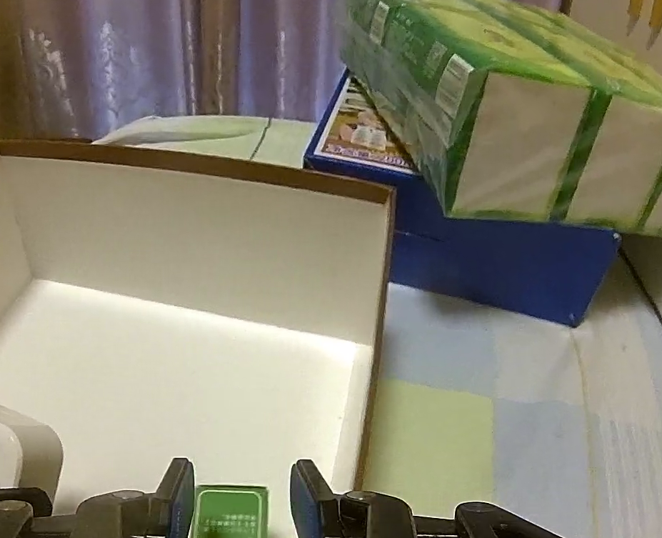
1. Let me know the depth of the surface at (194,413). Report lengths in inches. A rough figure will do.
11
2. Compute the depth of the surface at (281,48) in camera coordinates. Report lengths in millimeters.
1282
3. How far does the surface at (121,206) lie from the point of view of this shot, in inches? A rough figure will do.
12
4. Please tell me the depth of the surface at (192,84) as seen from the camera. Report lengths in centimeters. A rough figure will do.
135
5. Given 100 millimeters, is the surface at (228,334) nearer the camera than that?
no
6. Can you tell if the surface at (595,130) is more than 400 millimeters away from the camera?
no
